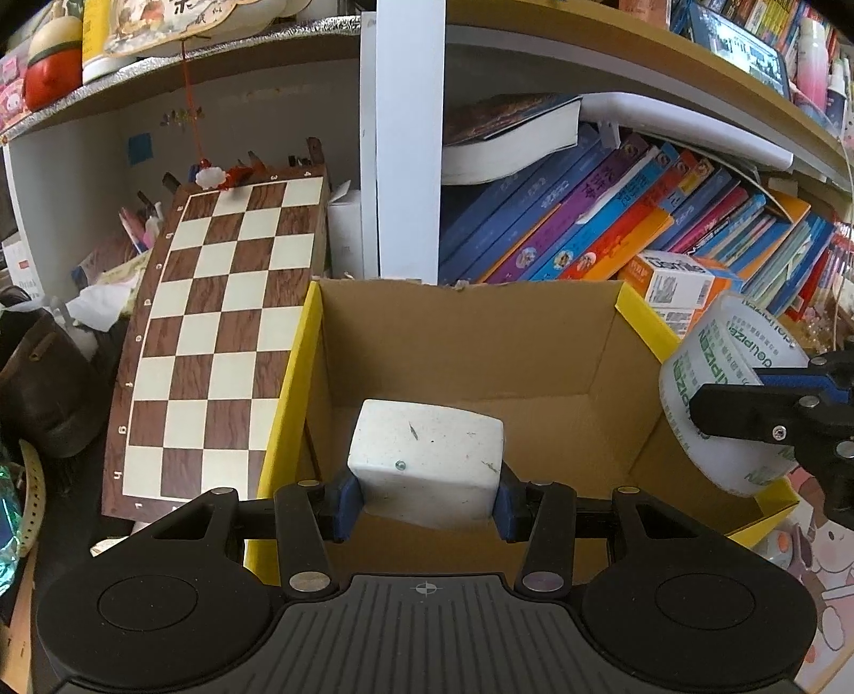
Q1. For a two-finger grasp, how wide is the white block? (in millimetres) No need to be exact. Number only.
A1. 49

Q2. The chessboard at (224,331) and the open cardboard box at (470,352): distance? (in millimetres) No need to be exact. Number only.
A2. 181

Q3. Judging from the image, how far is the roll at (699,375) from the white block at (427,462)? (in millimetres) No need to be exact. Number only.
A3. 106

